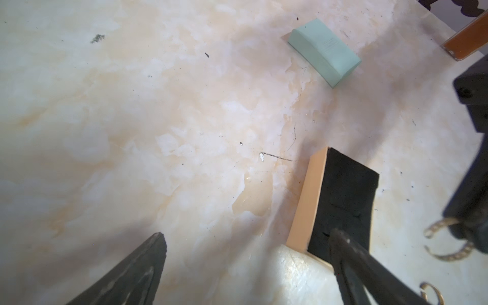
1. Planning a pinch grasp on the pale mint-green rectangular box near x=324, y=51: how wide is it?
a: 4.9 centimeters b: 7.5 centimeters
a
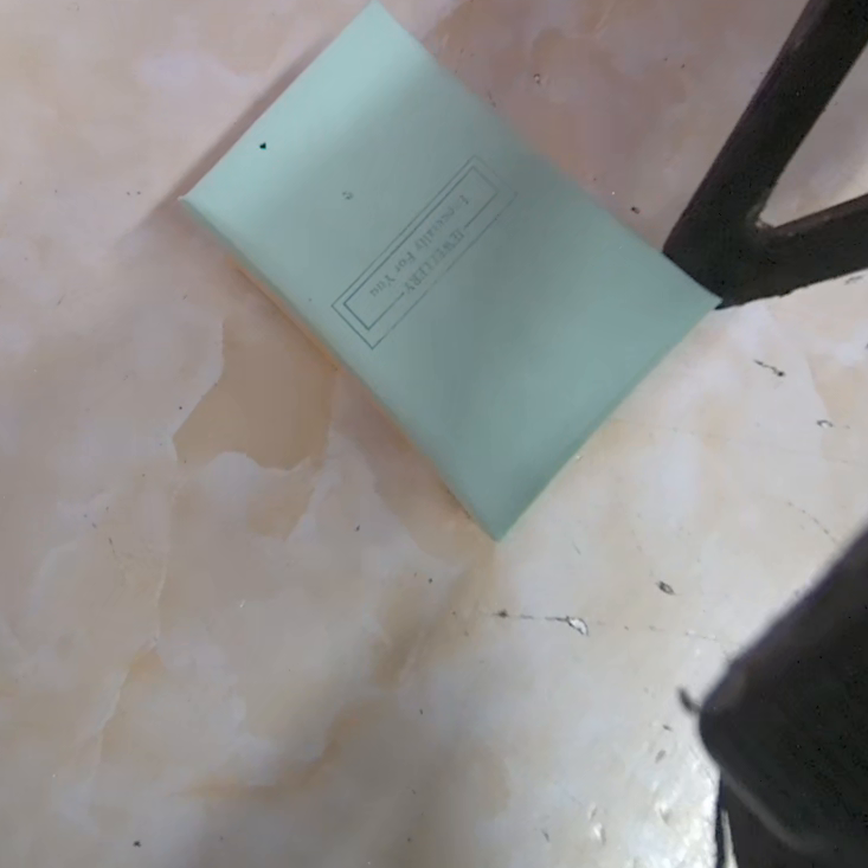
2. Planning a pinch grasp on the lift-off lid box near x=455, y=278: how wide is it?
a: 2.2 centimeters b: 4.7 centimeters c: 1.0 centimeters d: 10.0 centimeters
b
